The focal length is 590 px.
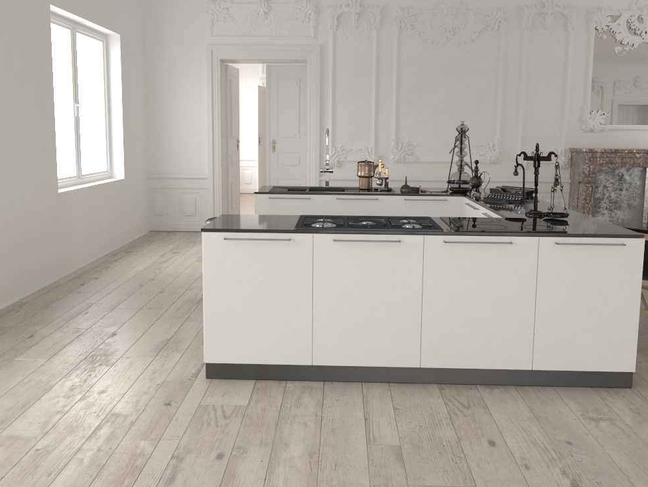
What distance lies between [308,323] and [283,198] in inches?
82.2

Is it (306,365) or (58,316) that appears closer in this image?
(306,365)

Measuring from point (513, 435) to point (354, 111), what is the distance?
5820mm

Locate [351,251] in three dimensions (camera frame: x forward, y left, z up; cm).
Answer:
(330, -15, -4)

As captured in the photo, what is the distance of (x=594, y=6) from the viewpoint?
7.64 m

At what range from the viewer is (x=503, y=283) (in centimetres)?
330

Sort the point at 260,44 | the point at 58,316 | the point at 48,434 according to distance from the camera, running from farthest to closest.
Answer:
the point at 260,44 → the point at 58,316 → the point at 48,434

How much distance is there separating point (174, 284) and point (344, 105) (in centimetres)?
374

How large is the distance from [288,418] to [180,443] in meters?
0.54

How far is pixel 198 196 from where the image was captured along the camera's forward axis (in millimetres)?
8277

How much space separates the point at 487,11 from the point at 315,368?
20.0 ft

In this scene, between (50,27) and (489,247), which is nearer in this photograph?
(489,247)

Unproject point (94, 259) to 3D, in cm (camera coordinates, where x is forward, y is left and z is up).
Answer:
(656, 256, -17)

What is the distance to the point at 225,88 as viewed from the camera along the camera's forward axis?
856 cm

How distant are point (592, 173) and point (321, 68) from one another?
3.85 metres

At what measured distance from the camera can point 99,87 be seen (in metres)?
7.06

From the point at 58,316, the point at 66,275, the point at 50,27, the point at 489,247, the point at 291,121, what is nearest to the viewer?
the point at 489,247

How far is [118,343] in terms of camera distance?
13.2 feet

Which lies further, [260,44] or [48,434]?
[260,44]

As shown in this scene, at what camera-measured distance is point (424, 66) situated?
785cm

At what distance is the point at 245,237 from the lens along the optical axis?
3.30 meters

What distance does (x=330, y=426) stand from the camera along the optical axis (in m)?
2.94

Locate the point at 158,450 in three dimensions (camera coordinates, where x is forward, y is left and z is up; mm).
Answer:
(2715, 748, -929)
